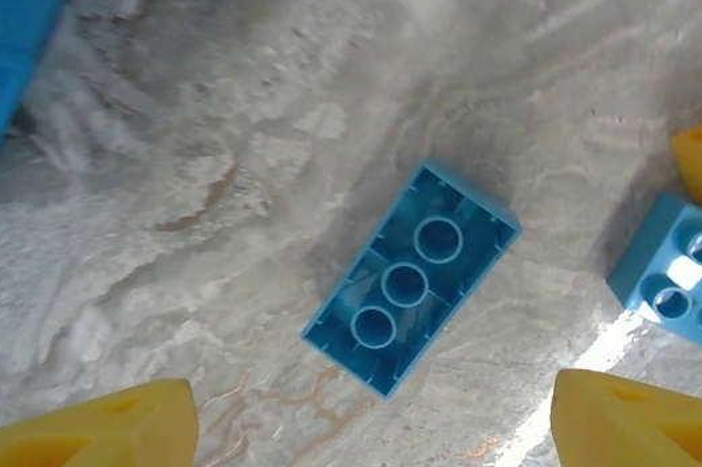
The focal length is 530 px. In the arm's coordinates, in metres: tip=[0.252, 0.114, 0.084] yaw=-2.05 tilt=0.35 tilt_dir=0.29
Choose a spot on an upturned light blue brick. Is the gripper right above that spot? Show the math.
Upturned light blue brick: at (410, 278)
Where the gripper would land: (420, 292)
Offset right in the image ≈ -0.004 m
Offset up in the image ≈ 0.003 m
Image right, in the arm's axes = (cos(yaw), sin(yaw)) = (cos(-2.05), sin(-2.05)) = (-0.461, -0.887)
Image up, in the arm's axes = (-sin(yaw), cos(yaw)) = (0.887, -0.461)
Move = offset right × image right + offset up × image up = -0.004 × (-0.461, -0.887) + 0.003 × (0.887, -0.461) = (0.005, 0.002) m
Goal = tip + move = (0.252, 0.114) + (0.005, 0.002) = (0.257, 0.116) m
Length of the move = √(0.005² + 0.002²) = 0.005 m
Lined up (within 0.02 m)? 0.005 < 0.02, so yes
